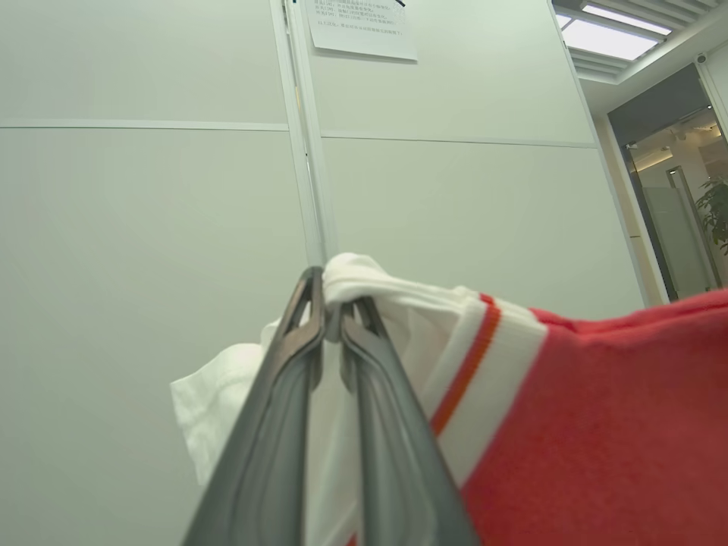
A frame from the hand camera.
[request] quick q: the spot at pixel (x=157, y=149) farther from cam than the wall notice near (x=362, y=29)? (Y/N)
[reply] N
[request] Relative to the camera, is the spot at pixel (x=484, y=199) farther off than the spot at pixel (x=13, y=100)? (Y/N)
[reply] Y
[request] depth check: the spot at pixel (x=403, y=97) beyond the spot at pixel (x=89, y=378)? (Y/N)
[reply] Y
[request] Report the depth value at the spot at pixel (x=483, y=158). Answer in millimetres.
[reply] 1039
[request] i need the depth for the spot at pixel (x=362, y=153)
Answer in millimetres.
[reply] 883
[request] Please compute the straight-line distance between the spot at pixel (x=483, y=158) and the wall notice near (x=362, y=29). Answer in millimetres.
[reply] 489
